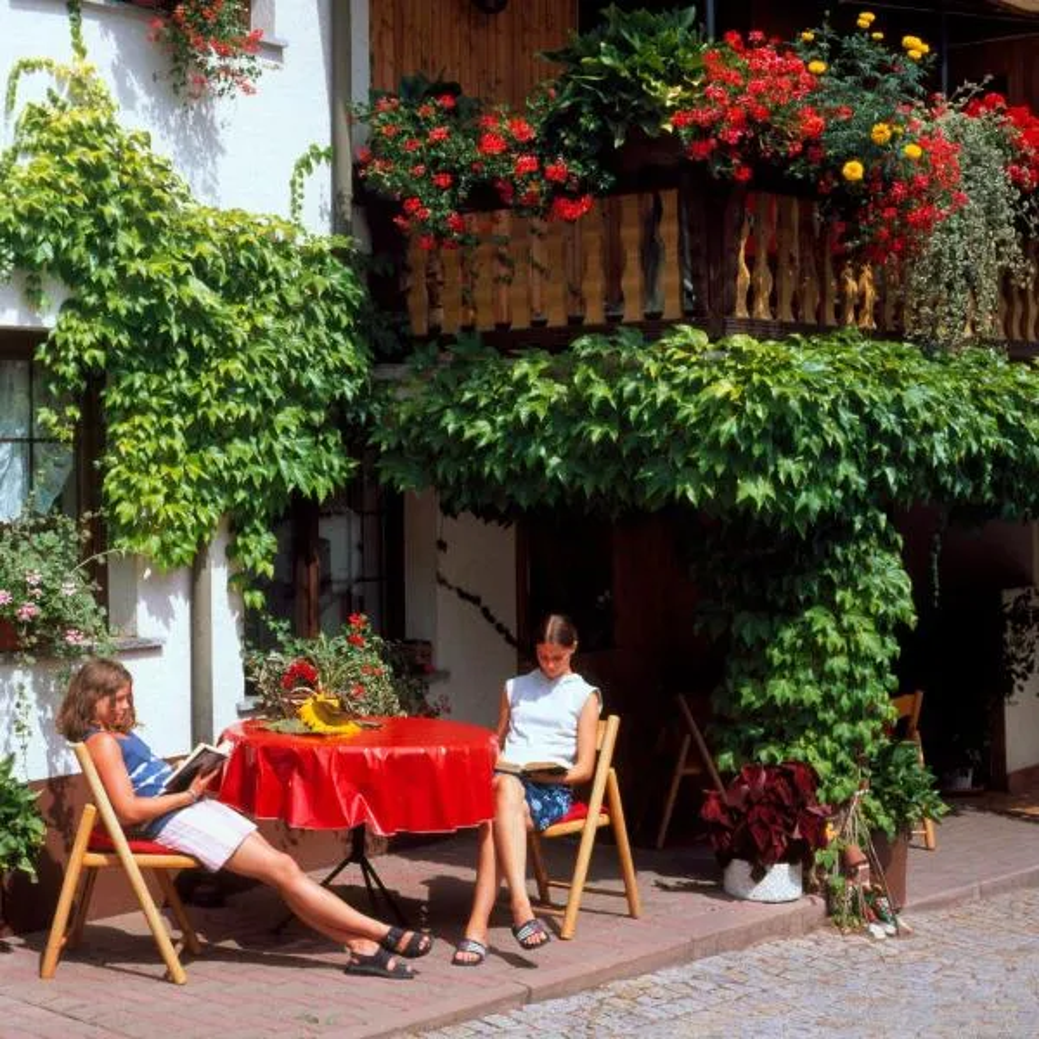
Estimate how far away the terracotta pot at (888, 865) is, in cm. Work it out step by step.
Edge pixels: (895, 833), (900, 910)
Real span ~ 37.2 cm
Span in pixels = sqrt((900 - 895)**2 + (910 - 833)**2) = 77 px
Focal length ~ 2010 px
Depth = focal length * real span / span in pixels = 2010 * 37.2 / 77 = 971.1 cm
